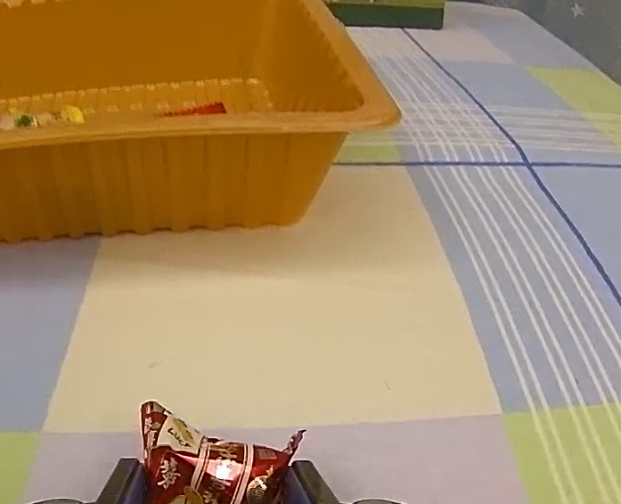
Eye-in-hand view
The z-distance from the camera to the spot at pixel 447,148 is 36.4 cm.
A straight line from the spot at pixel 66,87 to the spot at pixel 367,35 would be 26.4 cm long.
From the camera's viewpoint, the closer of the spot at pixel 276,490 and the spot at pixel 367,35 is the spot at pixel 276,490.
The distance between the lens and the spot at pixel 462,143 is 36.9 cm.
